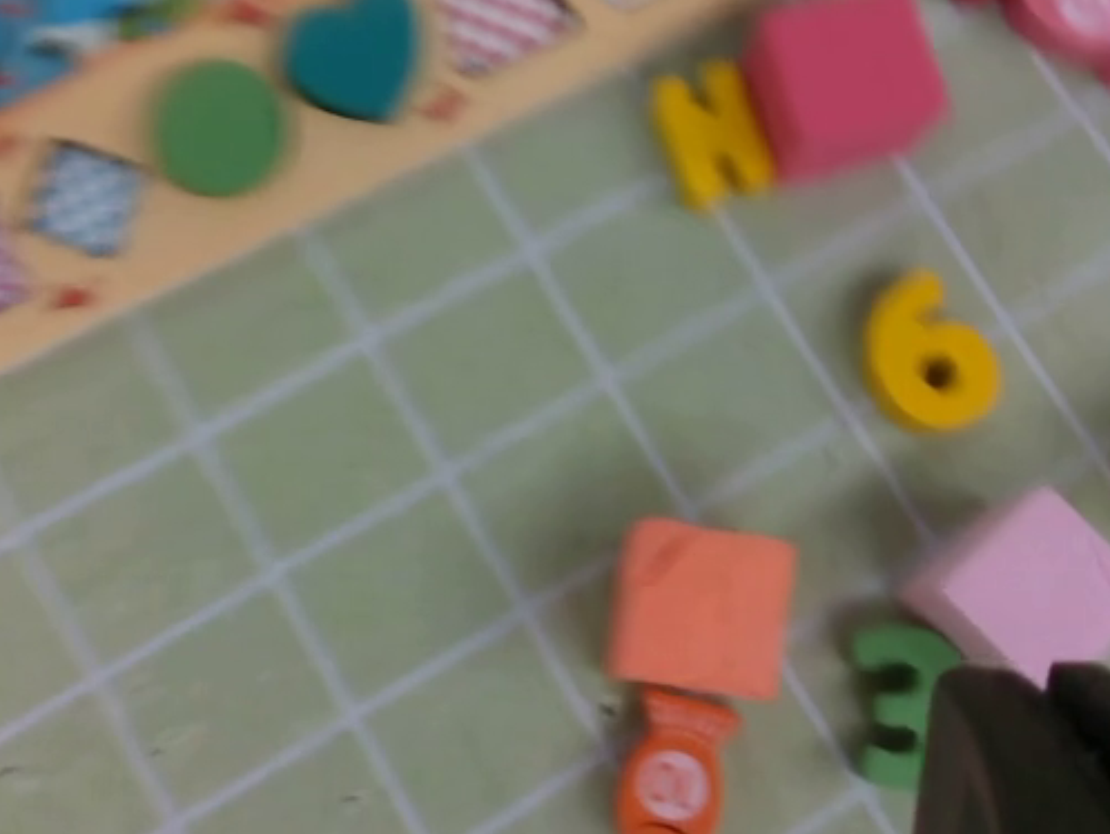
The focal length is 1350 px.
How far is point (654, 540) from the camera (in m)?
0.31
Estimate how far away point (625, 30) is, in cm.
37.5
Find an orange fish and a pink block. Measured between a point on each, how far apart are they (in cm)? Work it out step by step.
Orange fish: pixel (674, 801), depth ≈ 31.7 cm
Pink block: pixel (1030, 580), depth ≈ 31.3 cm
Difference across the image ≈ 9.6 cm
Depth difference = 31.7 - 31.3 = 0.4 cm
Straight-line distance = sqrt(difference across the image^2 + depth difference^2) = sqrt(9.6^2 + 0.4^2) = 9.6 cm
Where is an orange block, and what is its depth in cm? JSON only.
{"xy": [705, 607], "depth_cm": 30.3}
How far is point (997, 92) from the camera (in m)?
0.38
